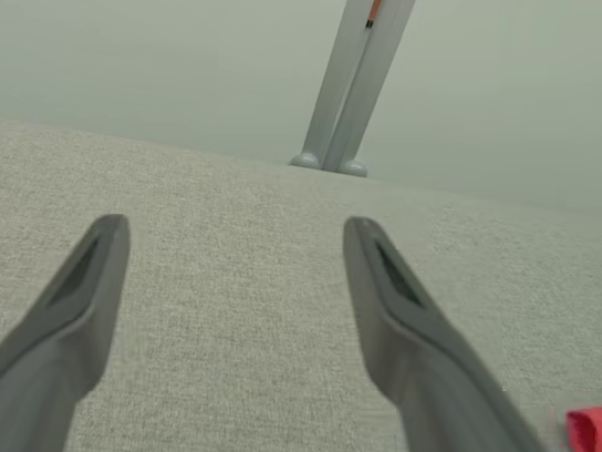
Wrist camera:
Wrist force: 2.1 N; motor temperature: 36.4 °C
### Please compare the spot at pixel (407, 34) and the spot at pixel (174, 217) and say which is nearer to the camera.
the spot at pixel (174, 217)

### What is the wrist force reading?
The wrist force reading is 2.1 N.

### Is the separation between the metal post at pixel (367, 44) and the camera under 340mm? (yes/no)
no

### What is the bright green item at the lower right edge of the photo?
It's red, not green.

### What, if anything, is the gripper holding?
The gripper isn't holding anything.

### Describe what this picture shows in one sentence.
Two blurry grey gripper fingers reach over a speckled grey surface, with a metal post standing against a pale wall at the back and a bit of something red at the lower right.

